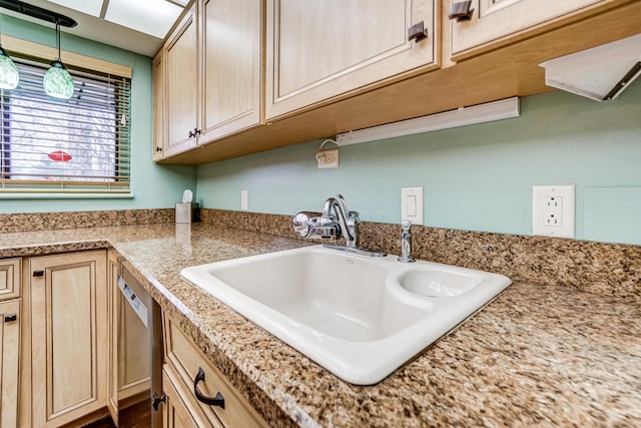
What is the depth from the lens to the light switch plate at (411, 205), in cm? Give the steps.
Edges: (414, 186), (414, 224)
Real size parallel to the image plane ≈ 11.7 cm
Size in the image = 224 - 186 = 38 px
Focal length ≈ 290 px
Depth = focal length × real size / size in the image = 290 × 11.7 / 38 = 89.3 cm
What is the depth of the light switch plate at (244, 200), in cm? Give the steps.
Edges: (244, 190), (244, 210)
Real size parallel to the image plane ≈ 12.1 cm
Size in the image = 210 - 190 = 20 px
Depth = focal length × real size / size in the image = 290 × 12.1 / 20 = 175.4 cm
